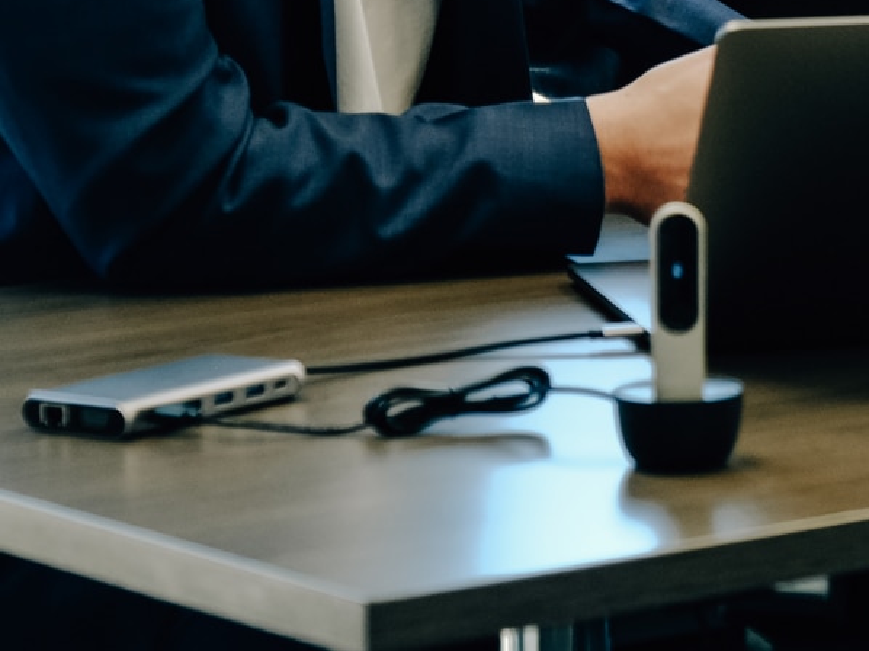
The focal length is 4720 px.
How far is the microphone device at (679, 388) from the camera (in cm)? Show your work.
Edges: (678, 202), (676, 473)
Real span ≈ 11.1 cm
Span in pixels = √((678 - 676)² + (473 - 202)²) = 271 px
Distance = focal length × real span / span in pixels = 4720 × 11.1 / 271 = 193.3 cm
